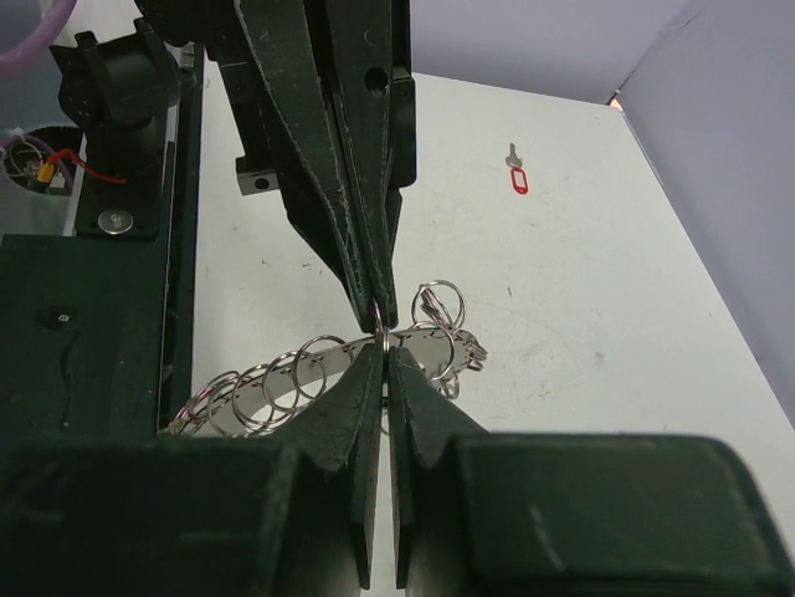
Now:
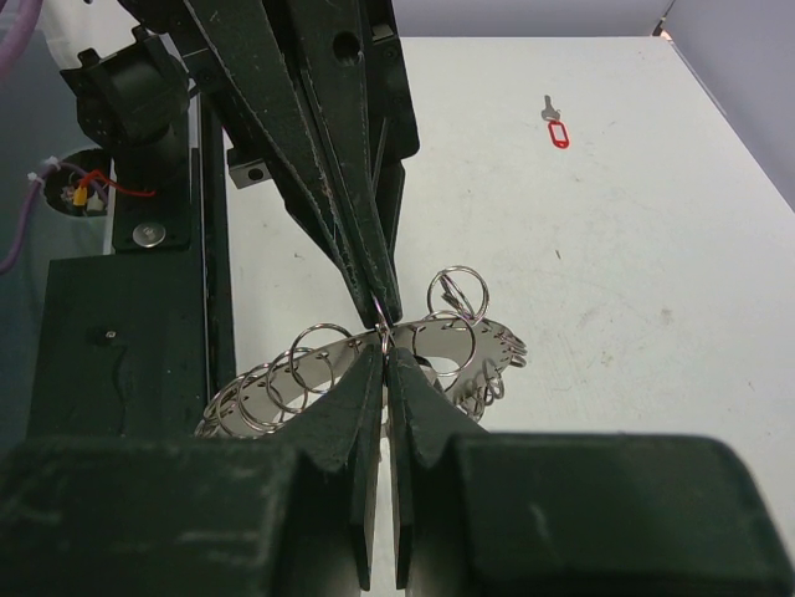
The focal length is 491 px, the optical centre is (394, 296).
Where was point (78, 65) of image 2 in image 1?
[73, 44]
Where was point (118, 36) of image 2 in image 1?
[117, 25]
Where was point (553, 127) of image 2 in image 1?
[515, 173]
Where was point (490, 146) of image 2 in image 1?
[456, 182]
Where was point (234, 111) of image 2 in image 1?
[256, 121]
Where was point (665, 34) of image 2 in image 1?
[617, 105]
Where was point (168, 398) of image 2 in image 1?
[118, 390]
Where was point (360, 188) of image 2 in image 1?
moved
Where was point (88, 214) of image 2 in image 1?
[51, 192]
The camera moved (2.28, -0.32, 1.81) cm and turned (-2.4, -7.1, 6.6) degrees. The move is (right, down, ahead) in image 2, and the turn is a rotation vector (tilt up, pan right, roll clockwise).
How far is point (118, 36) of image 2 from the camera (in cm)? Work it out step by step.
Match in image 1: (117, 25)
Lens distortion: small
Without the rotation = (117, 25) rotated by (2.4, 7.1, -6.6) degrees = (159, 45)
Parallax in x = 159 − 118 = 41 px
Pixels from centre = 159 − 394 = -235 px
Depth = (focal length × move right − pixels from centre × move ahead) / parallax = (491 × 2.28 − (-235) × 1.81) / 41 = (1119.48 − (-425.35)) / 41 = 1544.83 / 41 = 37.7 cm
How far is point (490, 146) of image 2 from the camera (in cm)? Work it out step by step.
Match in image 1: (456, 182)
Lens distortion: small
Without the rotation = (456, 182) rotated by (2.4, 7.1, -6.6) degrees = (505, 147)
Parallax in x = 505 − 490 = 15 px
Pixels from centre = 505 − 394 = 111 px
Depth = (focal length × move right − pixels from centre × move ahead) / parallax = (491 × 2.28 − 111 × 1.81) / 15 = (1119.48 − 200.91) / 15 = 918.57 / 15 = 61.2 cm
